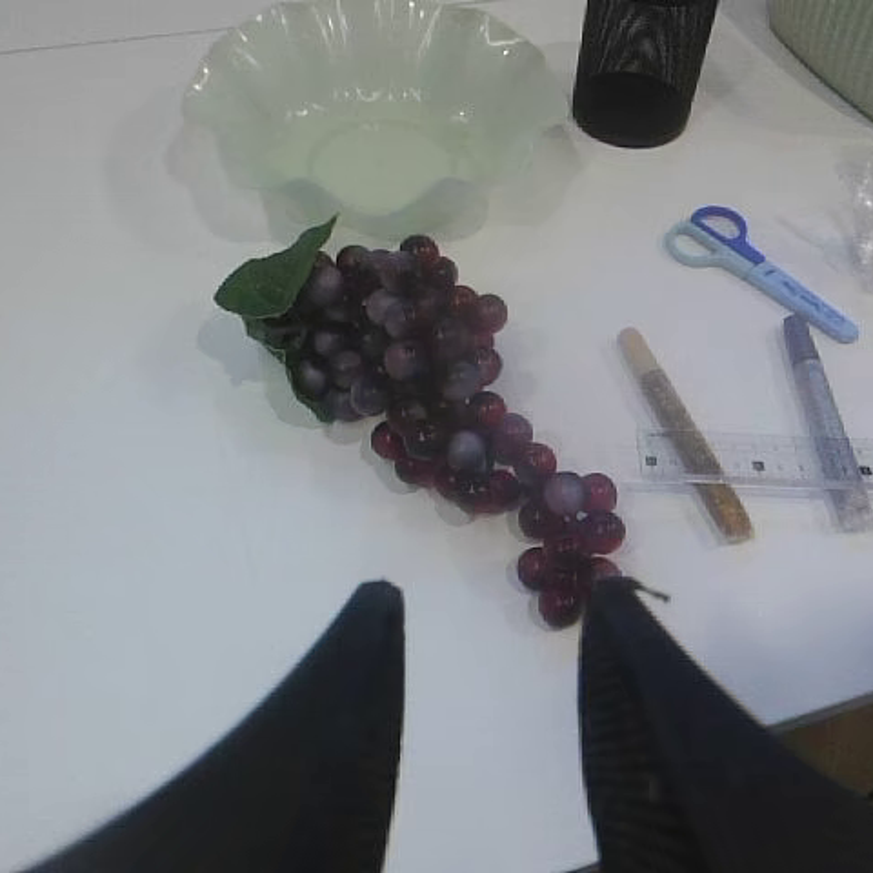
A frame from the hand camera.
[request] If you push the green leaf at [262, 286] sideways from its left side, as seen from the camera, does it move away from the gripper or toward the gripper?
[reply] Toward the gripper
[request] To approach the green leaf at [262, 286] from its side facing toward the gripper, should you come in from the right or left, in the camera's view?
[reply] Right
